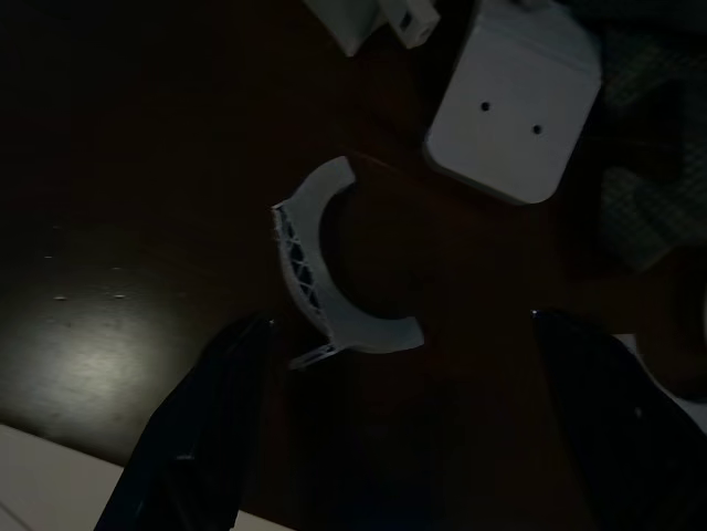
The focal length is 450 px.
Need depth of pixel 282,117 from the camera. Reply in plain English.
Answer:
About 18.0 centimeters.
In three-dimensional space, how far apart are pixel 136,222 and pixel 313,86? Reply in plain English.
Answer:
Roughly 8.7 centimeters.
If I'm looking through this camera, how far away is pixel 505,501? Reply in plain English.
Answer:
Pixel 505,501 sits about 18.0 centimeters away.
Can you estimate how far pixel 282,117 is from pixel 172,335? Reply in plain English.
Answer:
9.4 centimeters or so.
